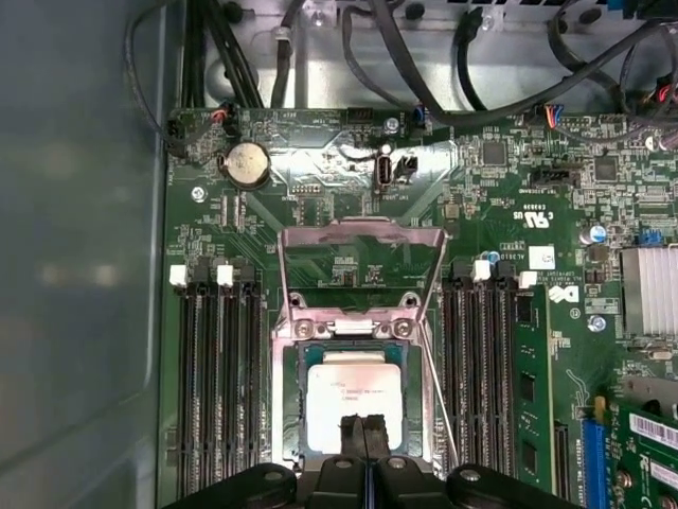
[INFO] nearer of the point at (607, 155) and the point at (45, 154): The point at (45, 154)
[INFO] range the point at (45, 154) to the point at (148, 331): 3.7 inches
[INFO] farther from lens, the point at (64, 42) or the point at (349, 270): The point at (349, 270)
